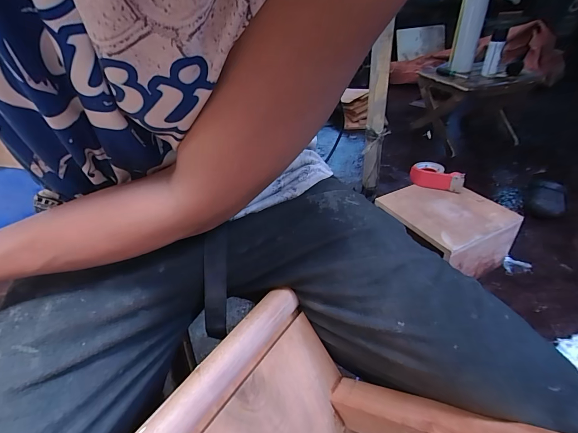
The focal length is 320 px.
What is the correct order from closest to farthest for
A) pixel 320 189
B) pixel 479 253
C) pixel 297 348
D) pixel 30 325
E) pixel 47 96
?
1. pixel 47 96
2. pixel 30 325
3. pixel 297 348
4. pixel 320 189
5. pixel 479 253

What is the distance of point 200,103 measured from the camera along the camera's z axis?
0.21 m

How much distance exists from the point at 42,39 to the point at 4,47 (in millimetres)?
29

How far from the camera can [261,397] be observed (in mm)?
322

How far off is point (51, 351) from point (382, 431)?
340 mm

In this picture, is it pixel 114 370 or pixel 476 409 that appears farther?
pixel 114 370

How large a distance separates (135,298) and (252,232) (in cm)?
13.6

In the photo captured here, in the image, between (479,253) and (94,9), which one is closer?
(94,9)

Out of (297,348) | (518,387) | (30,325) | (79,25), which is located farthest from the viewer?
(297,348)

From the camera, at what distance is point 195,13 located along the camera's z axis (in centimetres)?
16.8

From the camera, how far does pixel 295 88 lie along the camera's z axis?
0.667 ft

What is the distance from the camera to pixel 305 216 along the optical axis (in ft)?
1.25

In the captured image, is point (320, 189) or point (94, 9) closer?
point (94, 9)

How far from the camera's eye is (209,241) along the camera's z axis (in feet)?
1.13

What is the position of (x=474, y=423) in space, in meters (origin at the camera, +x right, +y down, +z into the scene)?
(0.159, 0.177, 0.272)

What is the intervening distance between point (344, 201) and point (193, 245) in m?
0.19

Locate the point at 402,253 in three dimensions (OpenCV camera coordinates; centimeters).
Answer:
(12.1, 4.0, 33.9)

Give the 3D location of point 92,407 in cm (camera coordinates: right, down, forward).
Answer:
(-17.8, 17.3, 28.8)

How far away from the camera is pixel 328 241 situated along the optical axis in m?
0.36

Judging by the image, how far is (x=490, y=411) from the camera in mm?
268

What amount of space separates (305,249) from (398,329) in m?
0.12

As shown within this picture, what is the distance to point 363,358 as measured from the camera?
34.7 cm

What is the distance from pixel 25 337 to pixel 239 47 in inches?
12.21
